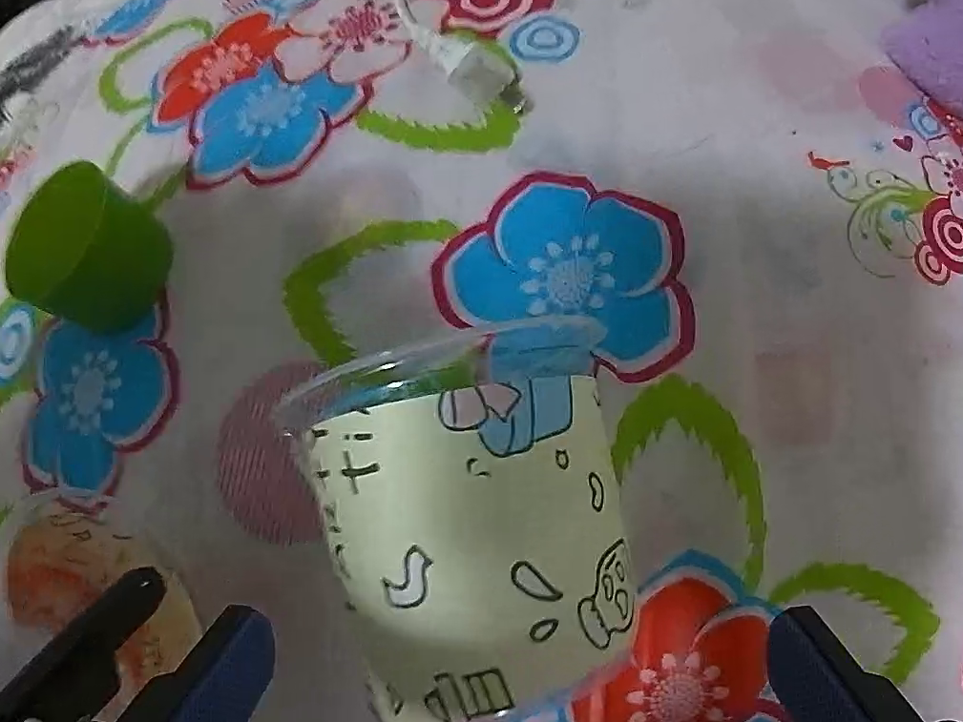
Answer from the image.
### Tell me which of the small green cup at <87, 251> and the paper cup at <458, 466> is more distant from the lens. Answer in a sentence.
I think the small green cup.

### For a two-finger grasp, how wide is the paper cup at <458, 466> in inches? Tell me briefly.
2.3 inches

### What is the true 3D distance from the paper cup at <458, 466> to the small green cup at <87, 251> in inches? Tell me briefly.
~5.7 inches

